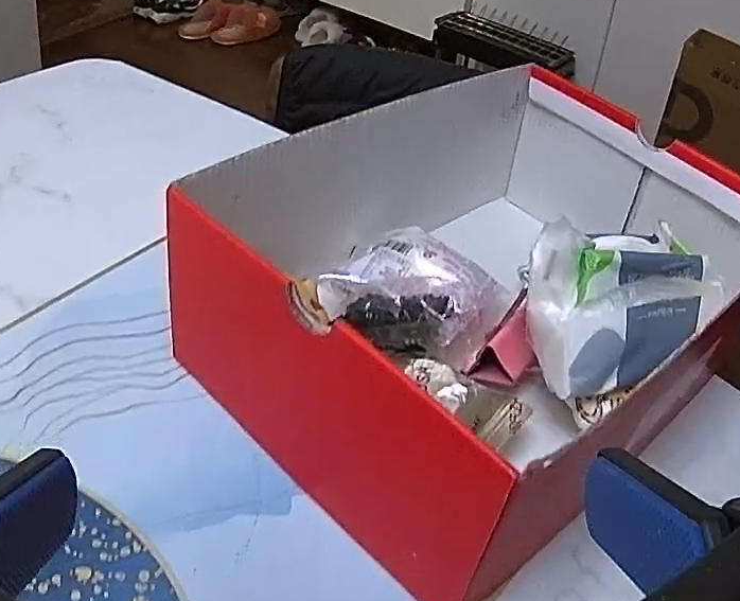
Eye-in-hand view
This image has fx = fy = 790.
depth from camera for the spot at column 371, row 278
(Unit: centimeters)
42.5 centimeters.
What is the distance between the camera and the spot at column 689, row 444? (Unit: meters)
0.411 meters.
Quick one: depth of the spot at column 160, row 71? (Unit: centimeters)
237.3 centimeters.
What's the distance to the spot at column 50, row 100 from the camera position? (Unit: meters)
0.619 meters.
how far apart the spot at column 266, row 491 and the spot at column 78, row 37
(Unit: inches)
101.0 inches.
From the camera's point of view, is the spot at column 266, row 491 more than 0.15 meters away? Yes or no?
Yes.
